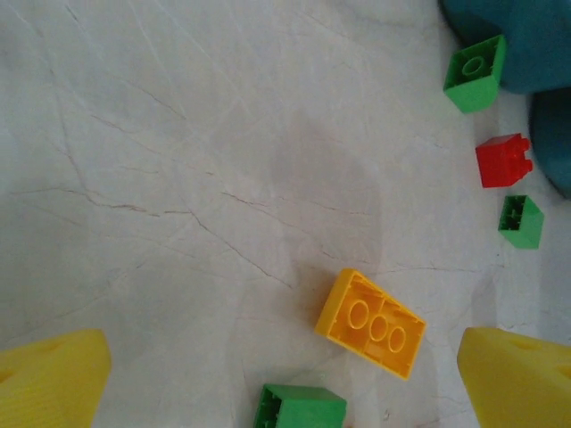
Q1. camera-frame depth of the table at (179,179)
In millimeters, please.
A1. About 133 millimeters

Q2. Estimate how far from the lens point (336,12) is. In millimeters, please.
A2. About 179 millimeters

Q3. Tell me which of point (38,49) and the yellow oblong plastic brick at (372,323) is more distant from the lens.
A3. The yellow oblong plastic brick at (372,323)

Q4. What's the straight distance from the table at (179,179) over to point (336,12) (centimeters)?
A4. About 12.2 centimeters

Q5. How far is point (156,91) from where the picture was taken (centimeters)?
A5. About 12.8 centimeters

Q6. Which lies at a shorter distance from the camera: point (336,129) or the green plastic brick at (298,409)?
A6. The green plastic brick at (298,409)

